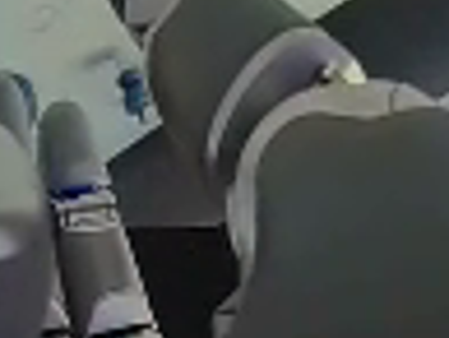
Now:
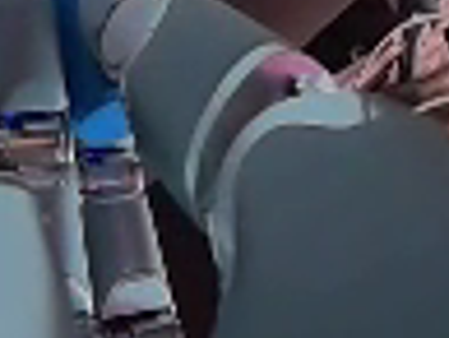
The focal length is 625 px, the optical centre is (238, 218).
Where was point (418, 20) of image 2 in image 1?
out of view
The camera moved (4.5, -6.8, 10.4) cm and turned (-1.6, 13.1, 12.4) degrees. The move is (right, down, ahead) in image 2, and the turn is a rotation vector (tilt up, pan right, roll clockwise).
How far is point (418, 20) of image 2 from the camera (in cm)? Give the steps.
In image 1: out of view, so can't triangulate
Depth ~ 124.5 cm
